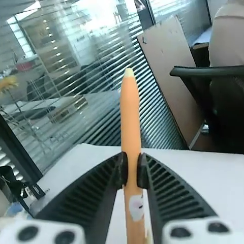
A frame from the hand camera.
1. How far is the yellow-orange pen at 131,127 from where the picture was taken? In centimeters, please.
Roughly 13.8 cm from the viewpoint.
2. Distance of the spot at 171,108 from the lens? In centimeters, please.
The camera is 124.2 cm from the spot at 171,108.
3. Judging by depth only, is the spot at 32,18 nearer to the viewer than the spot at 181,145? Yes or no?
yes
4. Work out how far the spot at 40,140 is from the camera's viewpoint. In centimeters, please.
Looks like 82.7 cm.
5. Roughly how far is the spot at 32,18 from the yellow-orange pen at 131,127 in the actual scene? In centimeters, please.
That's roughly 80.1 cm.
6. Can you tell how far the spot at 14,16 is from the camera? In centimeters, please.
Looks like 75.3 cm.
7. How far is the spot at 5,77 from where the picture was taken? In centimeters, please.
Around 74.4 cm.
